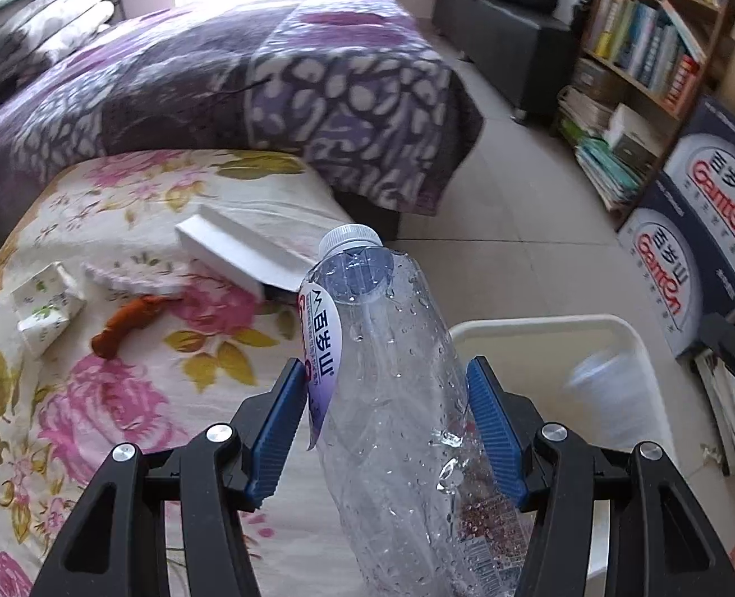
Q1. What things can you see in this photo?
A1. I can see a clear plastic bottle between gripper fingers, a flowered cloth with small items on it, a pale bin, a patterned bedspread, shelves of books and dark printed boxes.

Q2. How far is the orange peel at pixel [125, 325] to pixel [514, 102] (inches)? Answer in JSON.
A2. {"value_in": 49.4}

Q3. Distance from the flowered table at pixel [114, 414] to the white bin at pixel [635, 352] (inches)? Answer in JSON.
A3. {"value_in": 18.4}

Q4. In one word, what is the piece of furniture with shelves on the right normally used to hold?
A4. Books

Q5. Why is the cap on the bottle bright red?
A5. The cap isn't red; it is a whitish, translucent colour.

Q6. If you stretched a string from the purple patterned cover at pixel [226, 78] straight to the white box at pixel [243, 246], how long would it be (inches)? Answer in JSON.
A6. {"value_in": 11.8}

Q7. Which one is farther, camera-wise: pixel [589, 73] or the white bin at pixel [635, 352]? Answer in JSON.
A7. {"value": "pixel [589, 73]"}

